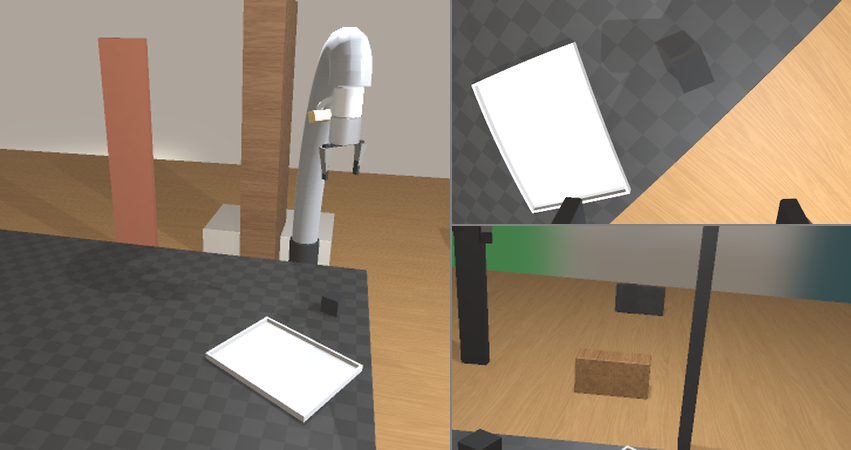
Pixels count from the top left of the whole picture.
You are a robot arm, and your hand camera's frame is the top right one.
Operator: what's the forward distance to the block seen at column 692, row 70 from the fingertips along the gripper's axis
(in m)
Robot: 0.283 meters
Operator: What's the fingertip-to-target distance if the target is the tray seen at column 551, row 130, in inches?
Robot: 15.3 inches
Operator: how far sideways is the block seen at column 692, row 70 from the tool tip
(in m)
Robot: 0.013 meters to the right
